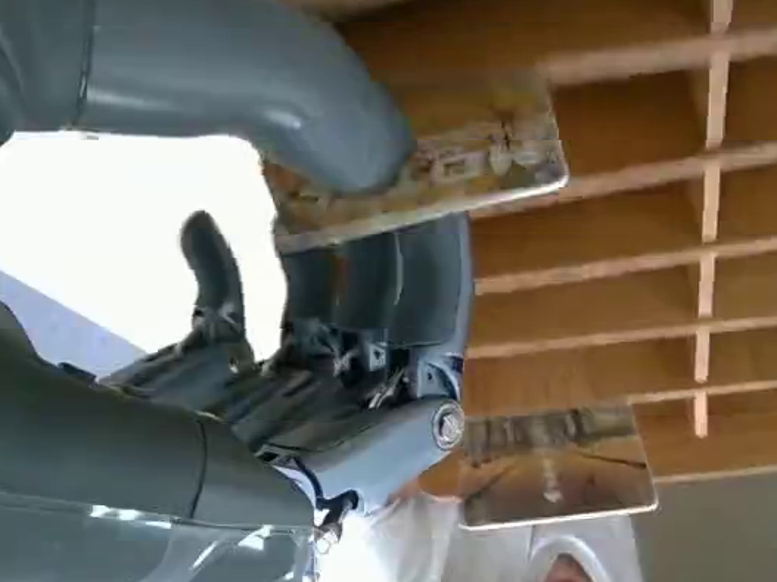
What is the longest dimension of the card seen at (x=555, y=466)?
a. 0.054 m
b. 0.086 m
a.
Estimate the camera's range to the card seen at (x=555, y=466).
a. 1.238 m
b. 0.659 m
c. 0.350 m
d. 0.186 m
d.
